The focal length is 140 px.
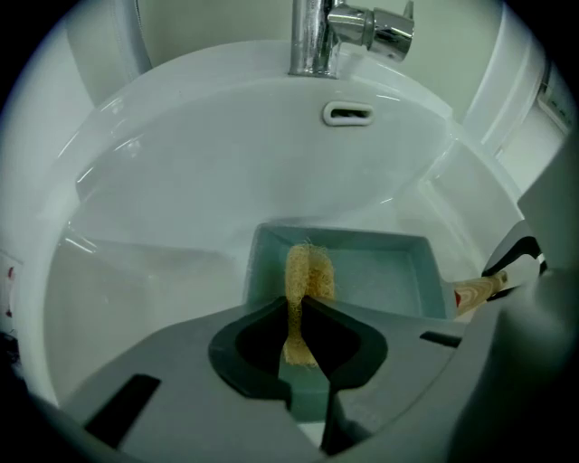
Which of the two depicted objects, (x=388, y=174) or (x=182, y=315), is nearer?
(x=182, y=315)

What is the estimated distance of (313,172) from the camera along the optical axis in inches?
4.52

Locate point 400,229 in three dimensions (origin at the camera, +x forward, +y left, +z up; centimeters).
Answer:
(16.6, -15.8, 0.3)

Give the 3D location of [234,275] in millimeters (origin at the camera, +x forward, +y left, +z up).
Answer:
(135, 59, -47)

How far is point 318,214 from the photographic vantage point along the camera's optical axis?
15.6 centimetres

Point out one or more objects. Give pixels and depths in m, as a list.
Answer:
- yellow scrub sponge (309, 271): 0.111 m

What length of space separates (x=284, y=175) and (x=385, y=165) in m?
0.129

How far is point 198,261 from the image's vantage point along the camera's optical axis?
0.134 metres

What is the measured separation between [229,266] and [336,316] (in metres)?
0.117

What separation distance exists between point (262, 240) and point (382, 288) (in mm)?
137

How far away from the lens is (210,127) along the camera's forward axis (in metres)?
0.065

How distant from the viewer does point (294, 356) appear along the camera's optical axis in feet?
0.299

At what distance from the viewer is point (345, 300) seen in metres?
0.124

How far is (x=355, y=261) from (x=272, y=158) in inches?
5.19

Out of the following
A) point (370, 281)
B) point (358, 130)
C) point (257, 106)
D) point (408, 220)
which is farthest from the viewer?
point (408, 220)

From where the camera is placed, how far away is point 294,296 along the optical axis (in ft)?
0.323

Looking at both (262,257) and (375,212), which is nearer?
(262,257)

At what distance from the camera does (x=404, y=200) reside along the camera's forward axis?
187mm
